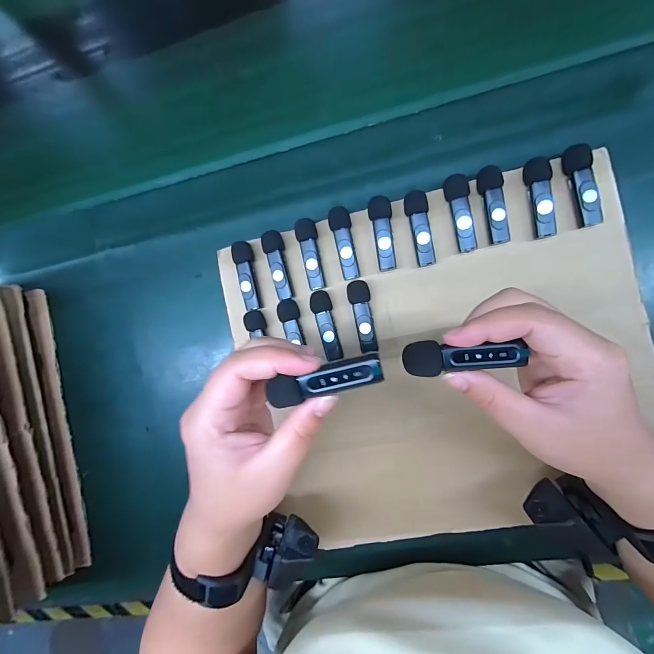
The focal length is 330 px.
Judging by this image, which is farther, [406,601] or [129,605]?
[129,605]

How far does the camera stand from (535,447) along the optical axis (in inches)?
7.11

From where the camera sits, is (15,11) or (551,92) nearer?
(551,92)

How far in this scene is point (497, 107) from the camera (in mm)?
290

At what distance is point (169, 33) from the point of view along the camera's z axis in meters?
0.517

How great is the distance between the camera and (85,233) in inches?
13.65

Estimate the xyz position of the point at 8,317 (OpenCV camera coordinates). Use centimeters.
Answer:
(-31.2, -1.0, 32.5)

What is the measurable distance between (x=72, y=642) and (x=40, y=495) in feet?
4.352

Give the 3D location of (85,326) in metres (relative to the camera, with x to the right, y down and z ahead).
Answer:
(-0.262, 0.000, 0.360)

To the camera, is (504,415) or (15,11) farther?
(15,11)

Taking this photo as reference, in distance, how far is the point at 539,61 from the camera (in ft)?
0.954

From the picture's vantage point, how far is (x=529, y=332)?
0.536ft

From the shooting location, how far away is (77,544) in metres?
0.344

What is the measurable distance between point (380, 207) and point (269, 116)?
0.159 m

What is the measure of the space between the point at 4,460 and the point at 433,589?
0.383 metres

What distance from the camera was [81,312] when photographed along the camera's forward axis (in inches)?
14.03

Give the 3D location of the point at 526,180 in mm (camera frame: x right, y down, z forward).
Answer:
(166, -122, 275)

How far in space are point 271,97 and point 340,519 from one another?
43.1 centimetres

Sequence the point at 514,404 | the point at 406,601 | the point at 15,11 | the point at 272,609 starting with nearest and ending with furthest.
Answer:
the point at 514,404
the point at 406,601
the point at 272,609
the point at 15,11

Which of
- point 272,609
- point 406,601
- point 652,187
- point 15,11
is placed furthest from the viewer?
point 15,11

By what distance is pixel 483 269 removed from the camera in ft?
0.938

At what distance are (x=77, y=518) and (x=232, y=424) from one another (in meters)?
0.316

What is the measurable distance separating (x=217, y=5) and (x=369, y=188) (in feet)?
1.534
